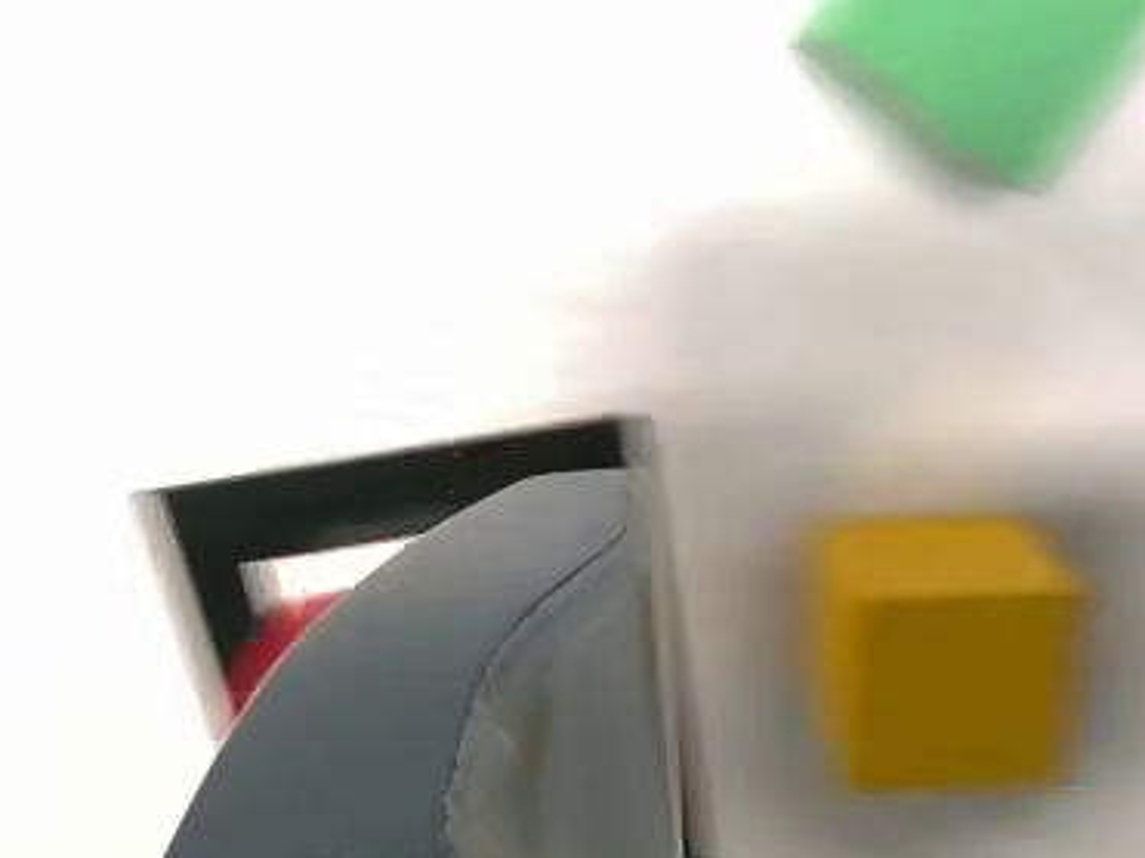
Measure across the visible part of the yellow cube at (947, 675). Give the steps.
Actual size ≈ 5.1 cm
Opposite edges: (947, 520), (947, 785)
Size in pixels = 785 - 520 = 265 px
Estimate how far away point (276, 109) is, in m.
0.207
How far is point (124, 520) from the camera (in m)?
0.237
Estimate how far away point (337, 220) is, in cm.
21.5
